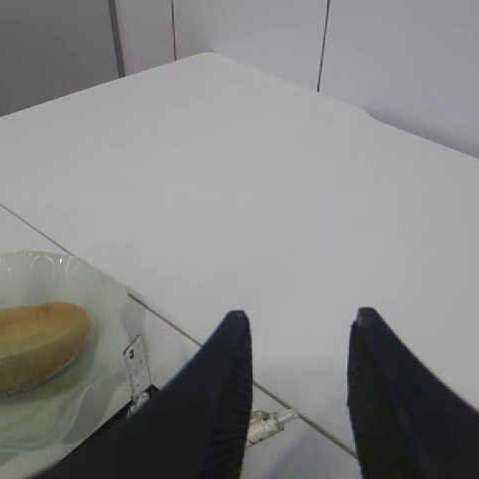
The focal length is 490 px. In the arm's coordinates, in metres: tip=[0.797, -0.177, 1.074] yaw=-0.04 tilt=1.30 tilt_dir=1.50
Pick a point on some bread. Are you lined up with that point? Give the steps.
Bread: pixel (29, 341)
Going straight down, the gripper lands: below the image
Offset right in the image ≈ -0.183 m
Offset up in the image ≈ 0.169 m
Image right, in the arm's axes = (cos(yaw), sin(yaw)) = (cos(-0.04), sin(-0.04)) = (0.999, -0.040)
Image up, in the arm's axes = (-sin(yaw), cos(yaw)) = (0.040, 0.999)
Move = offset right × image right + offset up × image up = -0.183 × (0.999, -0.040) + 0.169 × (0.040, 0.999) = (-0.176, 0.176) m
Goal = tip + move = (0.797, -0.177) + (-0.176, 0.176) = (0.621, -0.001) m
Distance to move = √((-0.176)² + 0.176²) = 0.249 m
Lined up (within 0.02 m)? 0.249 ≥ 0.02, so no
